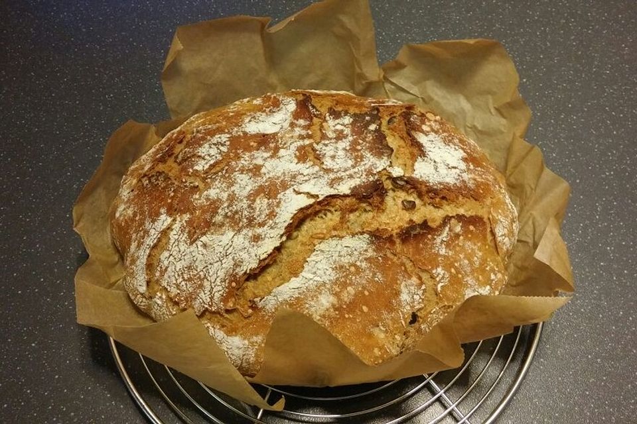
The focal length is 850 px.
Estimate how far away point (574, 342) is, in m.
0.597
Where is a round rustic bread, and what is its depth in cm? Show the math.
Position in the image: (314, 222)
Edge pixels: (111, 222), (516, 219)
Span in the image = sqrt((516 - 111)^2 + (222 - 219)^2) = 405 px
Actual span ≈ 26.0 cm
Distance from the camera = focal length * actual span / span in the image = 850 * 26.0 / 405 = 54.6 cm
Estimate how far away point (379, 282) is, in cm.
52.3
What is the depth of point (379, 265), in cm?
52.6
